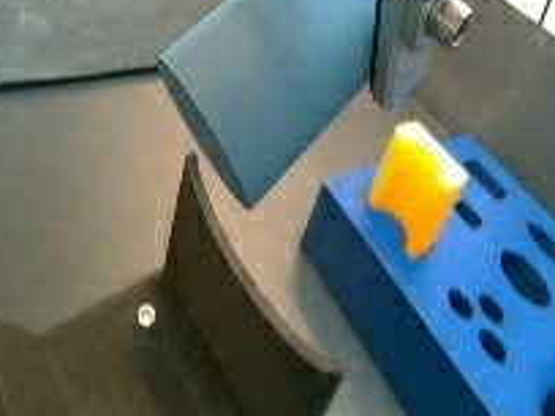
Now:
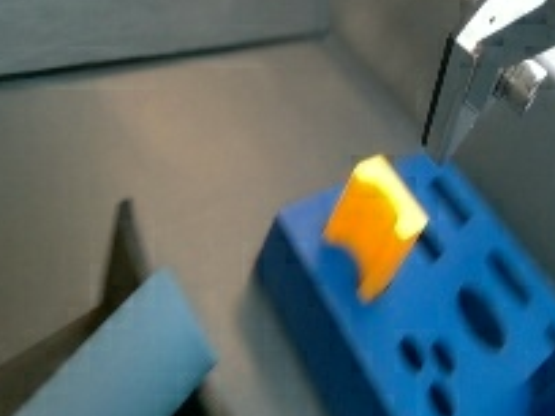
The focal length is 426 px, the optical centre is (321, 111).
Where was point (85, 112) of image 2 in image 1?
[139, 110]
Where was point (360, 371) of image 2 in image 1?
[412, 317]
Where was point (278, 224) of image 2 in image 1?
[324, 192]
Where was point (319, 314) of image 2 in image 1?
[369, 270]
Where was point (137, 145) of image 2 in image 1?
[187, 137]
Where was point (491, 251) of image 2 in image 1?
[528, 223]
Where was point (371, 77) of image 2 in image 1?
hidden
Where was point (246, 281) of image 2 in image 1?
[295, 253]
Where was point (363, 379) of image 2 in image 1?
[415, 324]
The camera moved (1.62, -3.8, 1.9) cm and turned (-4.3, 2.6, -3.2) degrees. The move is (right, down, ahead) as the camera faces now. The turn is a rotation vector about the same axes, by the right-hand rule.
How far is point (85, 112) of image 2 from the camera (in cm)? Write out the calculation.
Same point in image 1: (139, 110)
Lens distortion: small
With the camera's turn undone = (139, 110) rotated by (4.3, -2.6, 3.2) degrees = (116, 67)
Shift in y = 67 - 112 = -45 px
Pixels from centre = 67 - 111 = -44 px
Depth = (focal length * move down - pixels from centre * move ahead) / shift = (426 * (-3.8) - (-44) * 1.9) / (-45) = (-1618.8 - (-83.6)) / (-45) = -1535.2 / (-45) = 34.1 cm
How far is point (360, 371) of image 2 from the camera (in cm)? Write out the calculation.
Same point in image 1: (412, 317)
Lens distortion: small, but non-square pixels can throw off triangulation
Estimated depth: about 25.3 cm
